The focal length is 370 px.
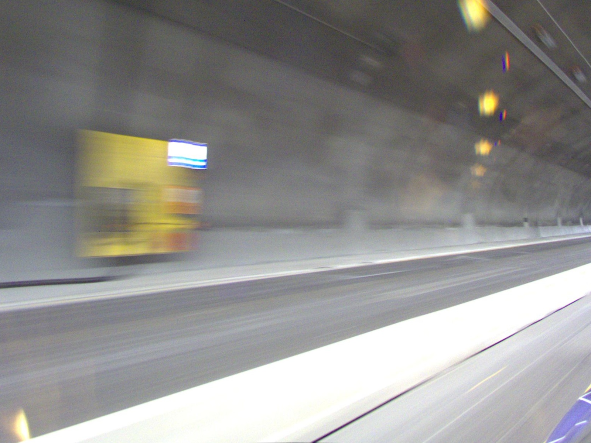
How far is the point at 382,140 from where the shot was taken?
1398cm

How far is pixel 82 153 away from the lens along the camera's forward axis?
8.04m

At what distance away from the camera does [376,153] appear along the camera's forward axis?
1412 centimetres

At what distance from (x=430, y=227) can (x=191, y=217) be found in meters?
12.2

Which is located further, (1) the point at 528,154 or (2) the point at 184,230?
(1) the point at 528,154

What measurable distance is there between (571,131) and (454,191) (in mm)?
10125

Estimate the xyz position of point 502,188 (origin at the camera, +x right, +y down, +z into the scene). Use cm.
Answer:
(1312, -202, 2317)

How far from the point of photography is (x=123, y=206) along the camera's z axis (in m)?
7.85

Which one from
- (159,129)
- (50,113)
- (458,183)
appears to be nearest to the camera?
(50,113)

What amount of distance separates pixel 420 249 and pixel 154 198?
11535 millimetres

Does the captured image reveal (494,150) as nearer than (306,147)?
No

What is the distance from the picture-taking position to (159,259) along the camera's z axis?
906 cm

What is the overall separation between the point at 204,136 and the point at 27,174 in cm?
396

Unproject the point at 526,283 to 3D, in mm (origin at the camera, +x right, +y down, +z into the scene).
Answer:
(5358, 1392, 8527)

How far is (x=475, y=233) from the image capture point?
2082cm

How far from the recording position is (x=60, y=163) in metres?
7.83

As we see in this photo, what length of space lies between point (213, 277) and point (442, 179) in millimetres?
13613

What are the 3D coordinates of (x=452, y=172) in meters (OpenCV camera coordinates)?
(7.90, -2.38, 18.43)

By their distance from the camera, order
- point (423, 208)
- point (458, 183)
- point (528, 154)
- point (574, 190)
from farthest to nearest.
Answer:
point (574, 190) → point (528, 154) → point (458, 183) → point (423, 208)

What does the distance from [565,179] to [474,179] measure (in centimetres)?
1627

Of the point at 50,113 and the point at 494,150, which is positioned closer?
the point at 50,113

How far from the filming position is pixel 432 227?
701 inches

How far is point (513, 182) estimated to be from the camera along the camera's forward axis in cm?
2398
